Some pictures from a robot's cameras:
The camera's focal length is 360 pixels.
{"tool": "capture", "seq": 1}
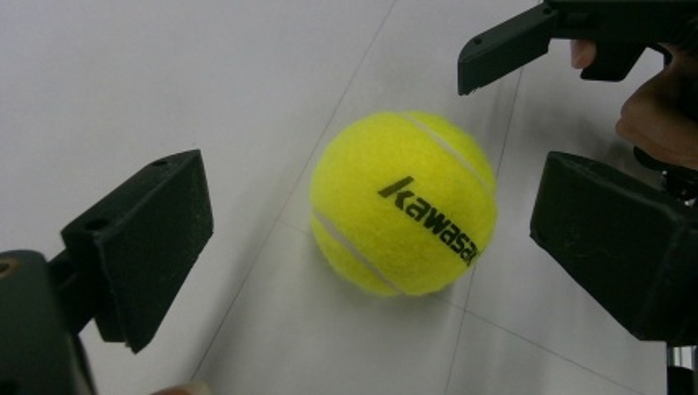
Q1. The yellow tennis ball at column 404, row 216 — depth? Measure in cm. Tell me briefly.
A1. Roughly 10.2 cm from the viewpoint.

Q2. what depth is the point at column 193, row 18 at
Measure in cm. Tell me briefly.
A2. 18.3 cm.

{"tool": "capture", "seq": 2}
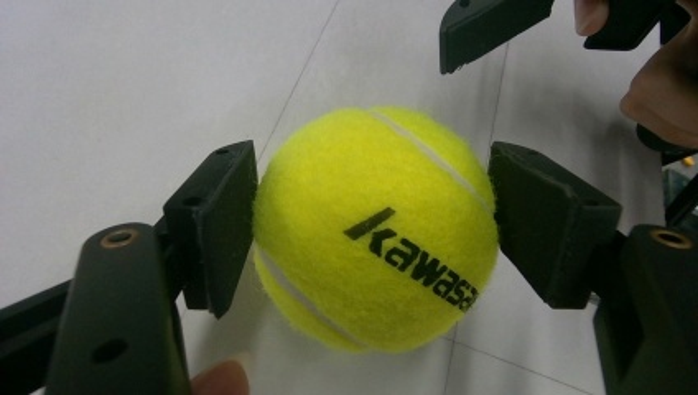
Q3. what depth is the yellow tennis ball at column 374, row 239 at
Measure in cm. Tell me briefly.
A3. Roughly 7.2 cm.

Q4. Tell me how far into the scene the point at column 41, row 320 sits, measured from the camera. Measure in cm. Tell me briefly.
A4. Roughly 6.2 cm from the viewpoint.

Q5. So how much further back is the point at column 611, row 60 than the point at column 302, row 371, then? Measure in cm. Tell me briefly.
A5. That's about 11.0 cm.

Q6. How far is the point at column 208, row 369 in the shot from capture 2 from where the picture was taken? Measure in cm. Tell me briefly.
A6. 10.5 cm, roughly.

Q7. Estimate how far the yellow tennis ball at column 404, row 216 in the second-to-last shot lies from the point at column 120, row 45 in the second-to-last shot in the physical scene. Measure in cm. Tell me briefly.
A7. Somewhere around 15.8 cm.

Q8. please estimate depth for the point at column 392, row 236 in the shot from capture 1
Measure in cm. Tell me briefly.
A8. The point at column 392, row 236 in the shot from capture 1 sits about 10.4 cm away.

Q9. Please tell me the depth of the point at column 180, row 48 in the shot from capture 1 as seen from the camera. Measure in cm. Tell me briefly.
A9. About 17.4 cm from the camera.

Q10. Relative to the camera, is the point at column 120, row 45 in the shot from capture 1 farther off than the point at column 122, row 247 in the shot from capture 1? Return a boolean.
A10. true

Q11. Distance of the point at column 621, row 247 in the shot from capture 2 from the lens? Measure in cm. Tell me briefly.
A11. It's 7.2 cm away.

